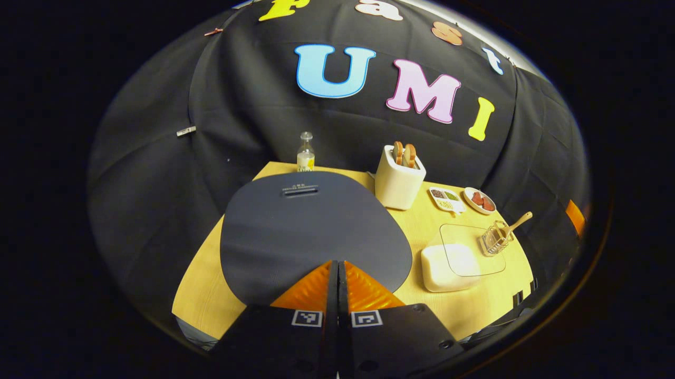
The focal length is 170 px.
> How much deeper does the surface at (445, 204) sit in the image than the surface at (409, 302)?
About 31.3 cm
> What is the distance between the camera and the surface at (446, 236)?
About 37.8 cm
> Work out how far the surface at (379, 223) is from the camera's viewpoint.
About 20.4 cm
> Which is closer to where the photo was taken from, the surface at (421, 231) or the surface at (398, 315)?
The surface at (398, 315)
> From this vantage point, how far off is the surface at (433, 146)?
About 70.1 cm
